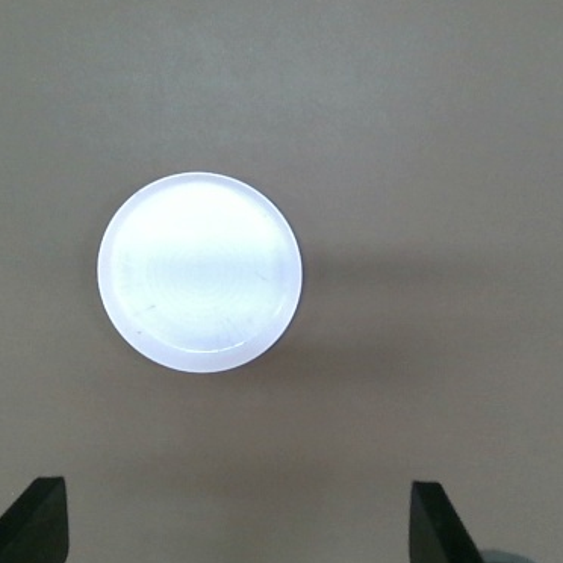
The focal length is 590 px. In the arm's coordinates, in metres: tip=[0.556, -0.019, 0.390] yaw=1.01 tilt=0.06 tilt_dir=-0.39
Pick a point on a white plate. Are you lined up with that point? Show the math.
White plate: pixel (199, 264)
Going straight down, the gripper lands at: (262, 276)
Error right in the picture ≈ -0.058 m
Error up in the picture ≈ 0.012 m
Picture right, in the arm's axes = (cos(yaw), sin(yaw)) = (cos(1.01), sin(1.01)) = (0.532, 0.847)
Picture up, in the arm's axes = (-sin(yaw), cos(yaw)) = (-0.847, 0.532)
Move = error right × picture right + error up × picture up = -0.058 × (0.532, 0.847) + 0.012 × (-0.847, 0.532) = (-0.041, -0.043) m
New position = tip + move = (0.556, -0.019) + (-0.041, -0.043) = (0.515, -0.062) m
Length of the move = √((-0.041)² + (-0.043)²) = 0.059 m
Lined up (within 0.02 m)? 0.059 ≥ 0.02, so no
